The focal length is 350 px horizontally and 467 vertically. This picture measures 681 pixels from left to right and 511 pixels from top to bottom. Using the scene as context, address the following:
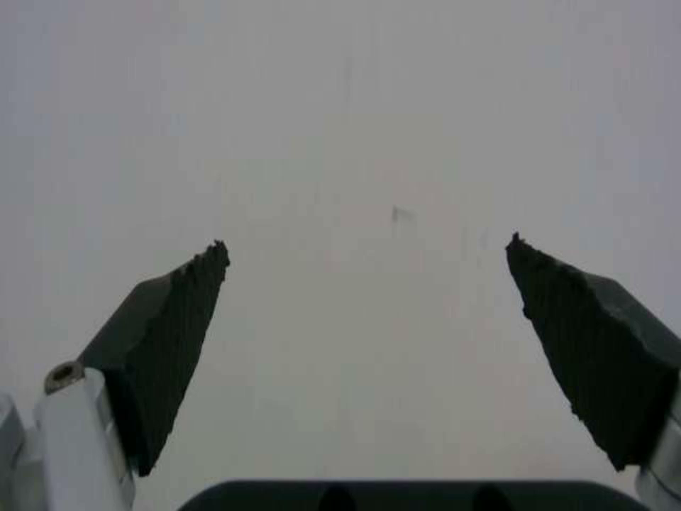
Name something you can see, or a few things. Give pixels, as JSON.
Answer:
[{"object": "bare wall", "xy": [369, 141]}]

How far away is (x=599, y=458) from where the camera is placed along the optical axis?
319 mm
